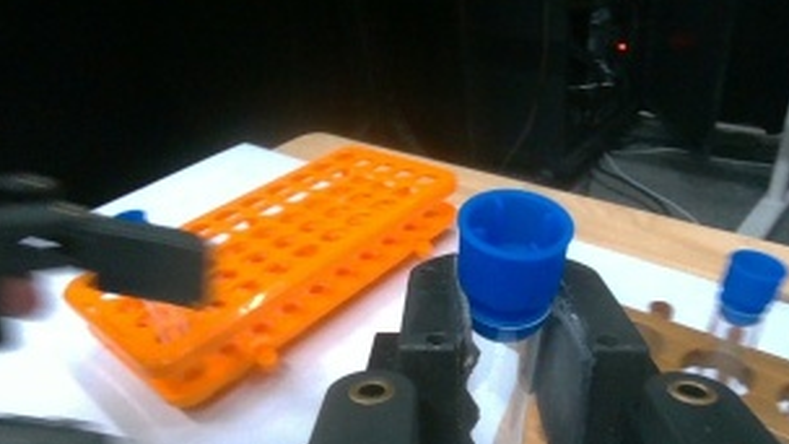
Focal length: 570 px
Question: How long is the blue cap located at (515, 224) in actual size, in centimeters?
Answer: Roughly 2.2 cm.

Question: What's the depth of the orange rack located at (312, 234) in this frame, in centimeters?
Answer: Its depth is about 36.1 cm.

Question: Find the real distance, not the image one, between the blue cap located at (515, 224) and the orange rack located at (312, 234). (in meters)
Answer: That's roughly 0.295 m.

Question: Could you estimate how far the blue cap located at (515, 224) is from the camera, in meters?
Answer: About 0.082 m.

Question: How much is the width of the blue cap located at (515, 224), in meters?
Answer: Best guess: 0.014 m.

